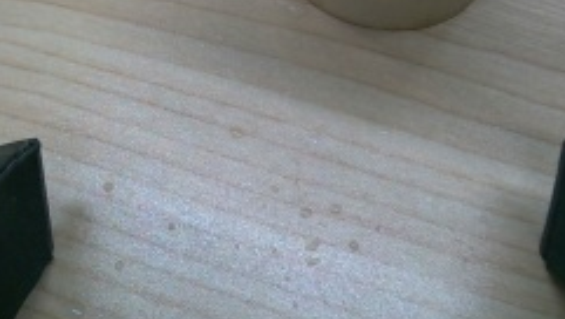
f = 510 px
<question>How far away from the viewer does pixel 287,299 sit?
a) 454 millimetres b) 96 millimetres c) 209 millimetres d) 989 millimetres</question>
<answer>b) 96 millimetres</answer>
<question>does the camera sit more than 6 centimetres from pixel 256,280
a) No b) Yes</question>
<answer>b) Yes</answer>
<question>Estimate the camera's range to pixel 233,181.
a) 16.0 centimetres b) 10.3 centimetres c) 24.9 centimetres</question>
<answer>b) 10.3 centimetres</answer>
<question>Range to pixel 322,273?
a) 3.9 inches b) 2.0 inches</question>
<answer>a) 3.9 inches</answer>
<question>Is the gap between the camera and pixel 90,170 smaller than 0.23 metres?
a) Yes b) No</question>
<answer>a) Yes</answer>
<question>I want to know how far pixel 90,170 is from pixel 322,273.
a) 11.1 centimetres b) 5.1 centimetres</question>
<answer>b) 5.1 centimetres</answer>
